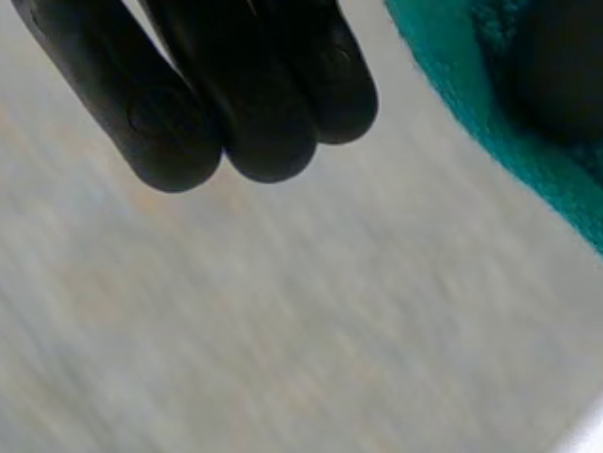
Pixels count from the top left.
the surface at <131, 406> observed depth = 26.0 inches
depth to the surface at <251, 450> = 26.6 inches
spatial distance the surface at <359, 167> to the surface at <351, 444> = 10.0 inches
